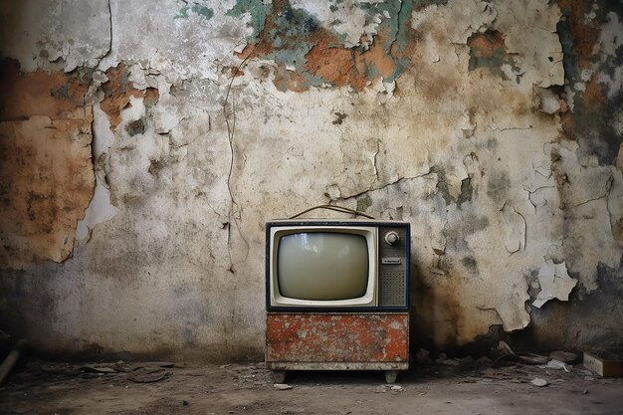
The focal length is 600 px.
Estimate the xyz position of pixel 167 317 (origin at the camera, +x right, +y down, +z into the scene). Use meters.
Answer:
(-0.75, 0.57, 3.11)

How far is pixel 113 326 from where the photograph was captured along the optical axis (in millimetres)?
3109

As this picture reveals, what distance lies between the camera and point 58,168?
3119mm

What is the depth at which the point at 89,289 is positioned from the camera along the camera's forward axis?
10.2 ft

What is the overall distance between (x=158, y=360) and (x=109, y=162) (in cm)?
106

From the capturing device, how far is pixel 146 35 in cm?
314

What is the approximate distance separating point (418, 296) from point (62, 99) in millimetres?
2131

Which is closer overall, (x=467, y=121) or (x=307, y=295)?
(x=307, y=295)

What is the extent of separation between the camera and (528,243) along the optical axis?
10.3 feet

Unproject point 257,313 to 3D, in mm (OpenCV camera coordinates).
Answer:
(-282, 554, 3107)

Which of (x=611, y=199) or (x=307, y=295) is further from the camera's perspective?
(x=611, y=199)

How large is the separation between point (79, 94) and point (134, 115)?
31 centimetres

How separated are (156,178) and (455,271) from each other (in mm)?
1637

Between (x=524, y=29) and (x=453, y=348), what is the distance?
172 centimetres

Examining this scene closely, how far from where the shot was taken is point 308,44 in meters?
3.14

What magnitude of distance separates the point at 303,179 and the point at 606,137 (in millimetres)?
1625

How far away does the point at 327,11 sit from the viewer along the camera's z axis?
3141mm

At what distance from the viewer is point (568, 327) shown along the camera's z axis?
3.12 meters

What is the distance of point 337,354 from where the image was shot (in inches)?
105

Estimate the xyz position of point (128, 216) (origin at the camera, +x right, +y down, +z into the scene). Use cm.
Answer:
(-96, 5, 313)
